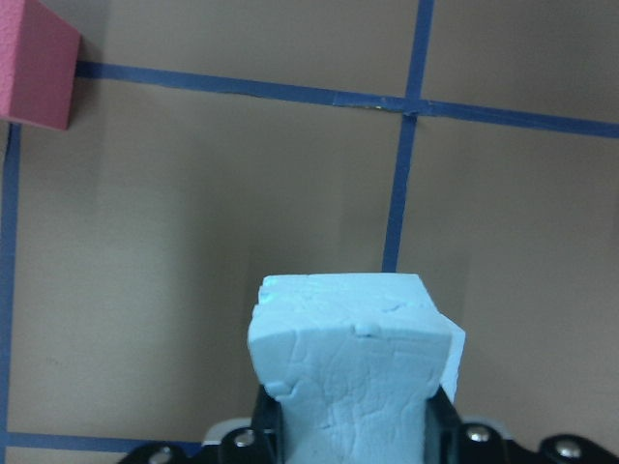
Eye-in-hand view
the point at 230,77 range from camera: 277 millimeters.
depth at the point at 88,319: 295 millimeters.
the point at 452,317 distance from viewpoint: 313 millimeters.
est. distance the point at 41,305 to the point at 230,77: 190 millimeters.
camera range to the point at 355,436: 135 millimeters.
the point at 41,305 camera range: 292 millimeters.
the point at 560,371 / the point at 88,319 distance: 330 millimeters.
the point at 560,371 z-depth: 327 millimeters.
